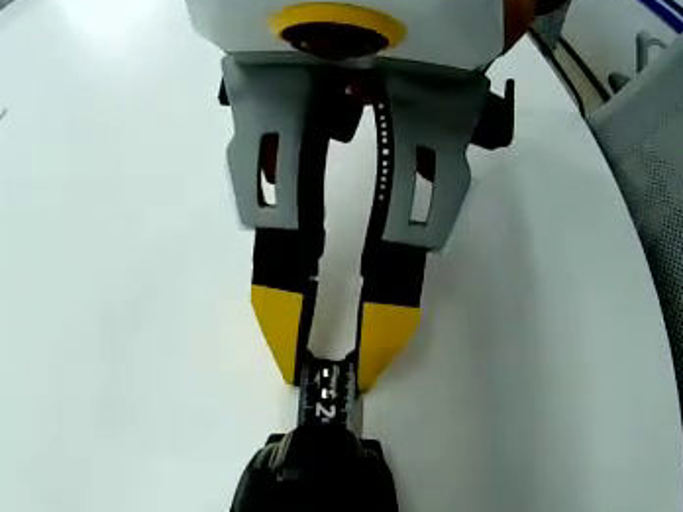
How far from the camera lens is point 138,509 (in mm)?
140

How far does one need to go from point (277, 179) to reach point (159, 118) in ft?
0.679

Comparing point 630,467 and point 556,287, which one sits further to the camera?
point 556,287

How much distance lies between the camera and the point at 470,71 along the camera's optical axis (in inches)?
4.75

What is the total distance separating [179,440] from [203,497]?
2.8cm

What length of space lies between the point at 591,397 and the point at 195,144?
287 mm

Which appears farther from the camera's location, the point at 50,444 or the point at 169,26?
the point at 169,26

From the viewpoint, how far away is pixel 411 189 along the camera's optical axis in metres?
0.140

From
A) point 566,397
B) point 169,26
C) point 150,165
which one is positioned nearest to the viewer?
point 566,397

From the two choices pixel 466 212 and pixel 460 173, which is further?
pixel 466 212

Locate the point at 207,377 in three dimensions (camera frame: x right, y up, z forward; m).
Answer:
(-0.062, -0.054, 0.177)

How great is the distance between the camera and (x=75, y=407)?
6.52 inches

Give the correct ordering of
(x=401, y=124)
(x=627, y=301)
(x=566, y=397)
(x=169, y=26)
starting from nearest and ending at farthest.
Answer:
(x=401, y=124)
(x=566, y=397)
(x=627, y=301)
(x=169, y=26)

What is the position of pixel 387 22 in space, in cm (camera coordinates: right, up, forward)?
(1.0, 5.1, 7.9)

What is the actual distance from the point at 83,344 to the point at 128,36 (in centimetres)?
41.5

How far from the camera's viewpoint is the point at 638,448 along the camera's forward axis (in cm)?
16.0

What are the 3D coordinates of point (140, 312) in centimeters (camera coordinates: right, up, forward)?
(-10.3, -2.5, 19.6)

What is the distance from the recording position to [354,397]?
0.166m

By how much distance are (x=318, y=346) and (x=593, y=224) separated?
199 millimetres

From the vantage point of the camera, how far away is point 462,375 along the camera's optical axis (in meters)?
0.181

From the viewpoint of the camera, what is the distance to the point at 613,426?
6.58 inches

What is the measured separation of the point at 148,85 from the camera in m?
0.329

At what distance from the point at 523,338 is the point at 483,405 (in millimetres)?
43
